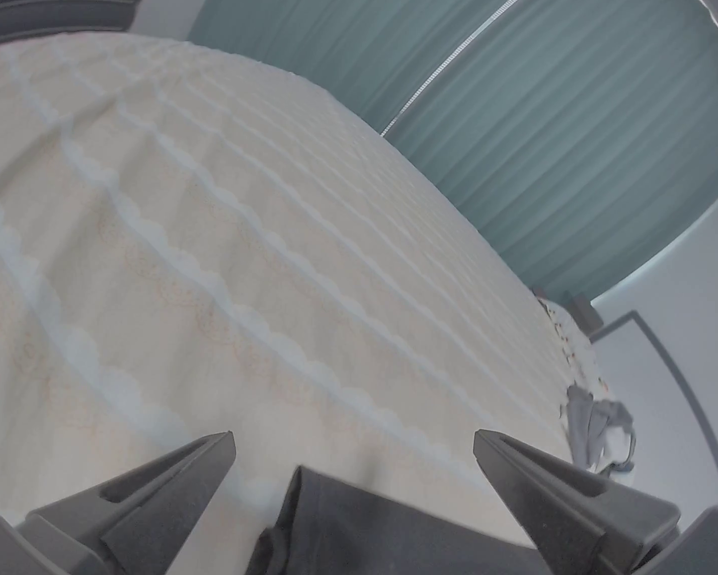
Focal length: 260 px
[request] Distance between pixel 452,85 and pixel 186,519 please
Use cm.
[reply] 163.4
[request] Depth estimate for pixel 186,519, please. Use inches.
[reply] 1.9
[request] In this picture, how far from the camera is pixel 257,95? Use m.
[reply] 0.409
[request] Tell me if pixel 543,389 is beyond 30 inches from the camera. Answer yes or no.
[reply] No.
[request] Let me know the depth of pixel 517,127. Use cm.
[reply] 113.2
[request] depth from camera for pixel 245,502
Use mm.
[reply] 84
